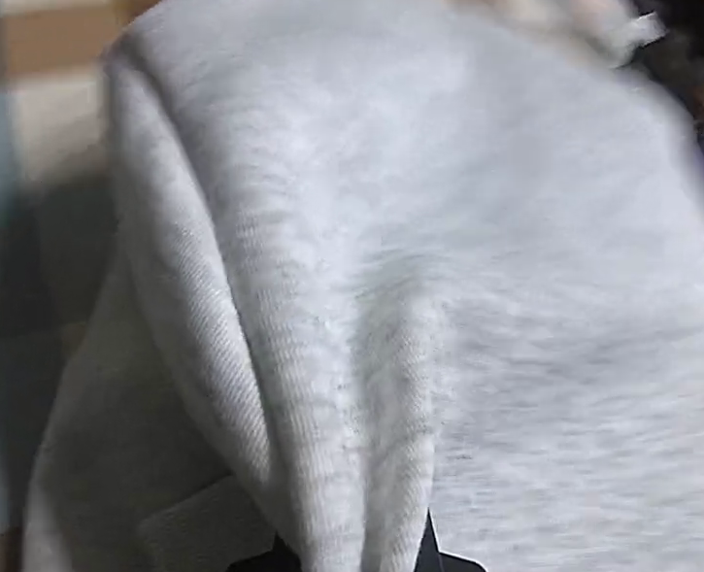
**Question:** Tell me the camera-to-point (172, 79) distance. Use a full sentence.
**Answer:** Point (172, 79) has a depth from the camera of 11.1 cm.

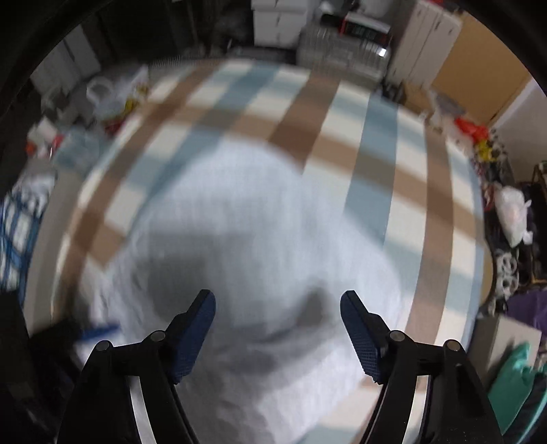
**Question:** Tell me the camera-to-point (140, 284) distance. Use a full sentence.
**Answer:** Point (140, 284) has a depth from the camera of 19.1 cm.

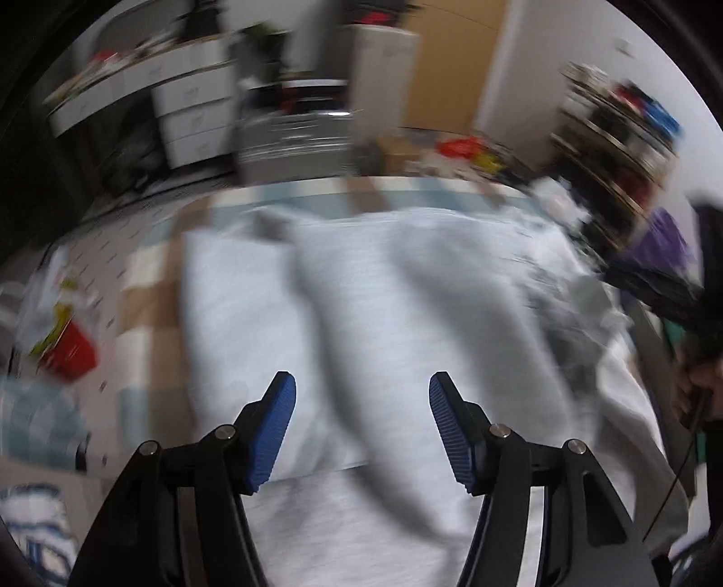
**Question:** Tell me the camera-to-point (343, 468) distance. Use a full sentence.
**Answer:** Point (343, 468) has a depth from the camera of 16.7 cm.

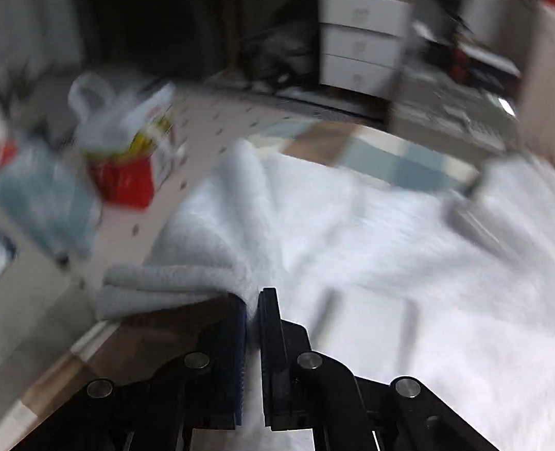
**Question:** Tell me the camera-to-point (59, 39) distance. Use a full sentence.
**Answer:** Point (59, 39) has a depth from the camera of 175.5 cm.

